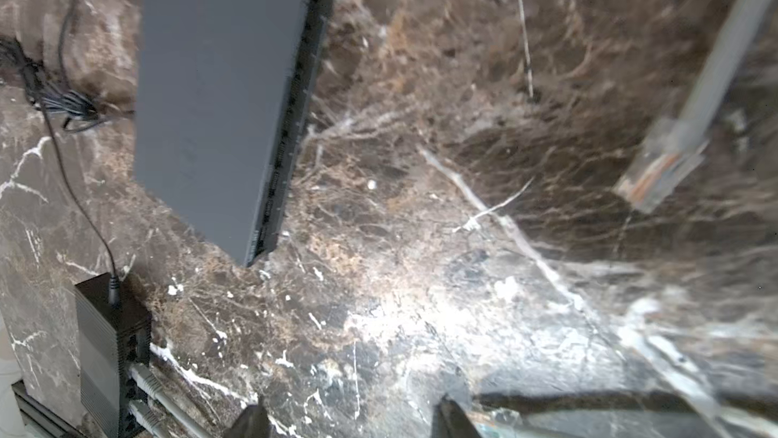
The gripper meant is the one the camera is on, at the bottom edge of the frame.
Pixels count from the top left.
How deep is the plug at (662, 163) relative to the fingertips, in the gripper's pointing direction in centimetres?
Roughly 2.8 centimeters.
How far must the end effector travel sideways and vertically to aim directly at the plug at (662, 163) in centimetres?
The offset is 8.3 centimeters to the right and 5.6 centimeters up.
